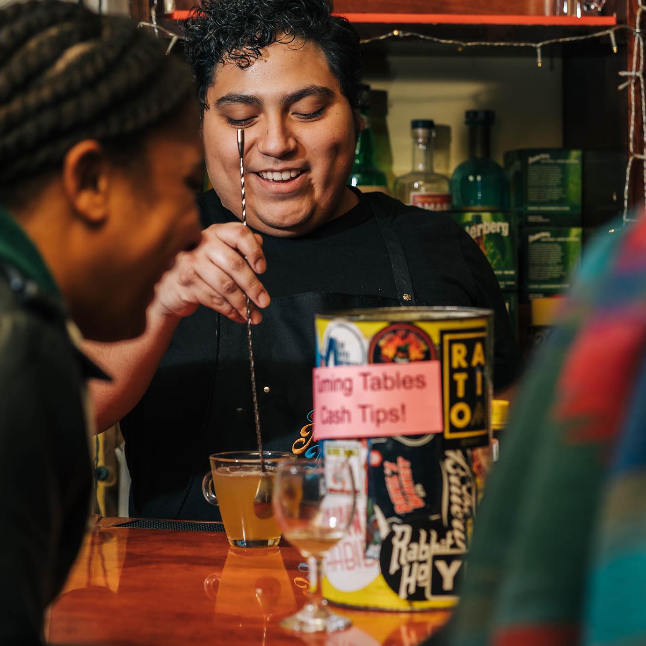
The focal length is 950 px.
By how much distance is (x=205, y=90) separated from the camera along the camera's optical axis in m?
1.79

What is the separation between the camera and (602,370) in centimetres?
34

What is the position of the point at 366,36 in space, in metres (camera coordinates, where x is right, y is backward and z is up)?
(0.09, -2.08, 0.63)

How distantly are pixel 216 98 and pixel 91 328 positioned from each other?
100 cm

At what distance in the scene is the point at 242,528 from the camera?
109 cm

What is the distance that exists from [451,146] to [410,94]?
6.5 inches

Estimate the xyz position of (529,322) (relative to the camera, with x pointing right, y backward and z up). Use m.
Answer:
(0.48, -2.21, 0.00)

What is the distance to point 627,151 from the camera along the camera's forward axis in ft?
6.89

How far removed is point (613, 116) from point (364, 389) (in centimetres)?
162

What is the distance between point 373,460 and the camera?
0.78 meters

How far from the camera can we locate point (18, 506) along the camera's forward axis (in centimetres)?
56

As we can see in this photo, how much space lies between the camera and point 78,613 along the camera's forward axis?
83cm

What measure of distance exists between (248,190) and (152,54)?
3.24 feet

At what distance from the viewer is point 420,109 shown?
7.84ft

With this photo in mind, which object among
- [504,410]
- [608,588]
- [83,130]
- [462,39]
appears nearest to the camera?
[608,588]

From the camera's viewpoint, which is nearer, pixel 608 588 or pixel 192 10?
pixel 608 588

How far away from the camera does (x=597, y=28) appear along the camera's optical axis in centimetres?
209

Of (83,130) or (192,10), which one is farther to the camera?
(192,10)

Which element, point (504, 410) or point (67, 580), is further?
point (504, 410)

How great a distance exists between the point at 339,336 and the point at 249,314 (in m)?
0.57

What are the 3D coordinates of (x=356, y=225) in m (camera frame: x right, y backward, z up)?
(0.07, -1.87, 0.19)

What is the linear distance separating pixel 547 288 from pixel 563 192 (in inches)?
8.8

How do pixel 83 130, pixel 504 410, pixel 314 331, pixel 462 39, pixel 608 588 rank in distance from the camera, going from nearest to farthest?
pixel 608 588 < pixel 83 130 < pixel 504 410 < pixel 314 331 < pixel 462 39
